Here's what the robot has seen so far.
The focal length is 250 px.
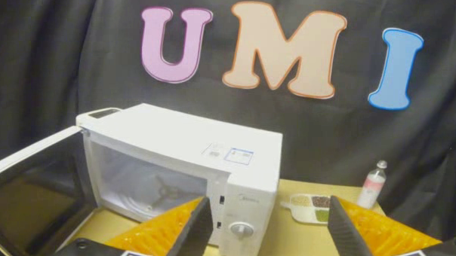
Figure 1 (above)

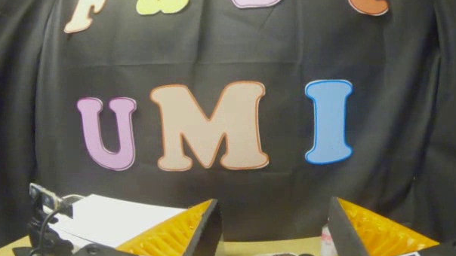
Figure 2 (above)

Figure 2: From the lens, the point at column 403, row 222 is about 28.2 inches away.
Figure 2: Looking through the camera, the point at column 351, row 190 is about 28.7 inches away.
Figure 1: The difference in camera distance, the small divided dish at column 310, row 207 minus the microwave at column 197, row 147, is 6.9 inches.
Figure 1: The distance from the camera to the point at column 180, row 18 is 29.0 inches.
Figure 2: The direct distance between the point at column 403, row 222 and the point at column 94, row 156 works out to 48.2 inches.
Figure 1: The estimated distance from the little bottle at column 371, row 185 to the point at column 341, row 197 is 5.1 inches.
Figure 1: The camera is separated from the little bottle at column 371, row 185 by 24.6 inches.
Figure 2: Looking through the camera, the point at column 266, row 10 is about 27.7 inches away.
